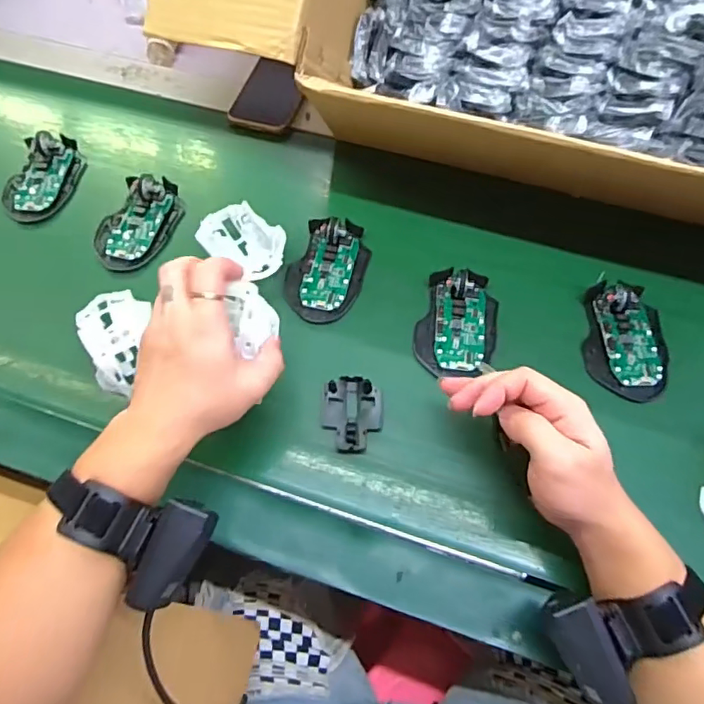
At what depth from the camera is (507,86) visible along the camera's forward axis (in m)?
0.540

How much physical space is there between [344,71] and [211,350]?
0.357 m

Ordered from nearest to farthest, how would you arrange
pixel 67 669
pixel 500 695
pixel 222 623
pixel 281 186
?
1. pixel 67 669
2. pixel 222 623
3. pixel 500 695
4. pixel 281 186

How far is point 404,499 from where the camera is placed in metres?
0.440

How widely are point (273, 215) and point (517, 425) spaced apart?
13.61 inches

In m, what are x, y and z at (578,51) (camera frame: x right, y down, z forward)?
(0.223, -0.296, 0.526)

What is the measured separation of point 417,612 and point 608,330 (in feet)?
0.986

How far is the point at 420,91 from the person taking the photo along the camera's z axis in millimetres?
549

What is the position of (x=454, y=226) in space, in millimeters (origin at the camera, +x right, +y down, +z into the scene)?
(117, -144, 610)

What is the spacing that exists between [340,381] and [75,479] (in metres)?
0.222

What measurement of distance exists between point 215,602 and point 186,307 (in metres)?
0.358

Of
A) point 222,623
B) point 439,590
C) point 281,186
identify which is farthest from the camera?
point 281,186

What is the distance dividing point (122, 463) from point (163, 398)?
49 mm

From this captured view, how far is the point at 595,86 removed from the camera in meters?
0.528

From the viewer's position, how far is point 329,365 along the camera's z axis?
0.484m

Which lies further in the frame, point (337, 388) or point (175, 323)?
point (337, 388)

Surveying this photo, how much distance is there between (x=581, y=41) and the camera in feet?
1.714

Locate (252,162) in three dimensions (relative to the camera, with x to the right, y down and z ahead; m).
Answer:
(-0.115, -0.218, 0.613)

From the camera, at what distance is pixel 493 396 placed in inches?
14.61

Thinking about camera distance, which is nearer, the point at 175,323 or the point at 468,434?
the point at 175,323

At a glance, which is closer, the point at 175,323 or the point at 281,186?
the point at 175,323

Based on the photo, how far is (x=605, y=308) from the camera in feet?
1.636

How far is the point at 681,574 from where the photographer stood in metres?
0.346
